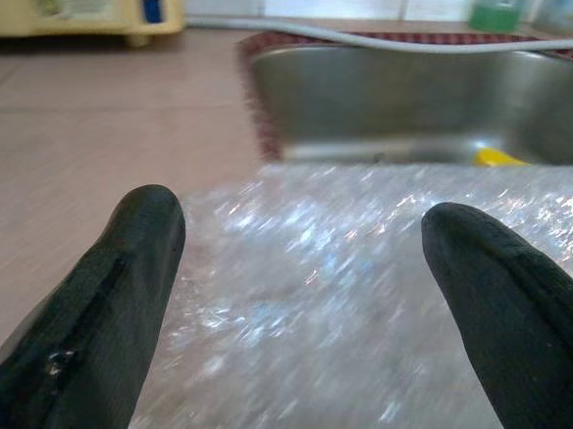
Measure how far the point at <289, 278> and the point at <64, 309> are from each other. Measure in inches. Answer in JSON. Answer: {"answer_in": 3.1}
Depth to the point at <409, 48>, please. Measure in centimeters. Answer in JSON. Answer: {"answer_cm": 46.5}
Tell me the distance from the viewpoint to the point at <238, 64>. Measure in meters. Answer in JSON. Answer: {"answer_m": 0.360}
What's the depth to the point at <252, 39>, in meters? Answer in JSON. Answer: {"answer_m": 0.422}
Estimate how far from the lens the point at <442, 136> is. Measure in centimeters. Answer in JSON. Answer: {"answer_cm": 55.1}
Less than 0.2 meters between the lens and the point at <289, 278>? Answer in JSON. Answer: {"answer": true}
